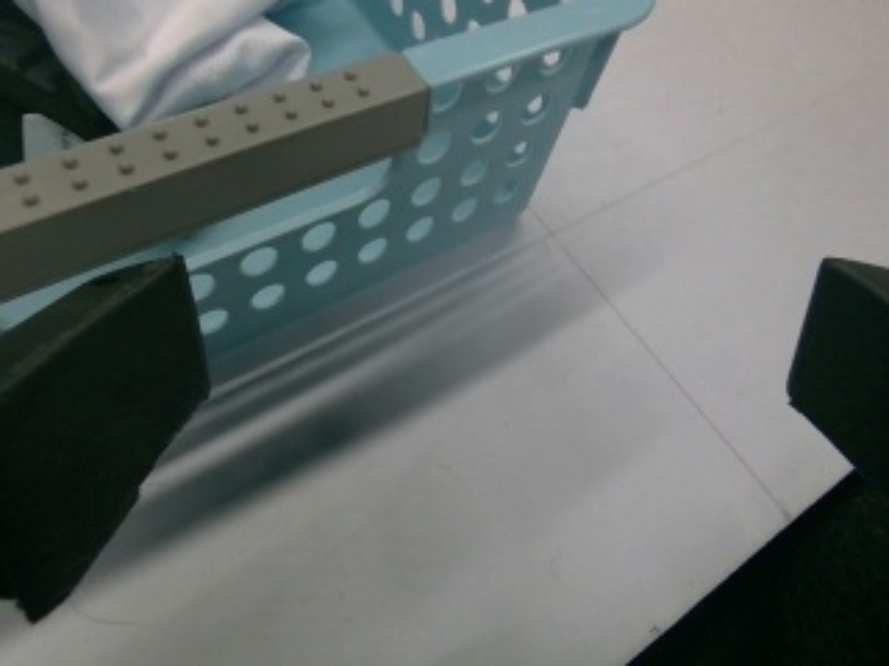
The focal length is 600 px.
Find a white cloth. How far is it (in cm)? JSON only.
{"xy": [159, 56], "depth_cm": 15.2}
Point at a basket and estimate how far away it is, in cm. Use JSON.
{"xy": [507, 56], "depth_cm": 10.8}
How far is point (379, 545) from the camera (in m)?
0.145
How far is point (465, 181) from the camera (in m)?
0.156
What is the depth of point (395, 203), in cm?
14.5
